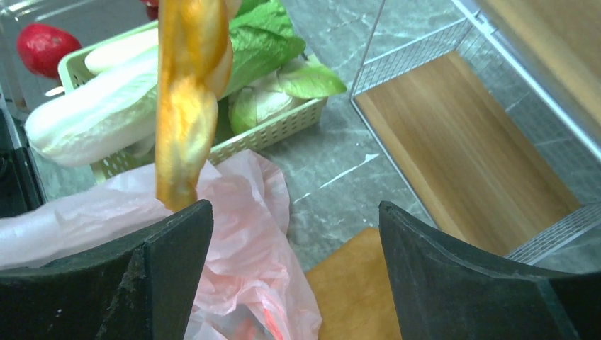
the orange twisted strip along-axis offset from fingertips: 18 millimetres.
side shift to align with the basket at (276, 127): Left: 33 millimetres.
required lateral move for the mustard-brown tote: Right.
camera-to-basket distance: 396 millimetres.
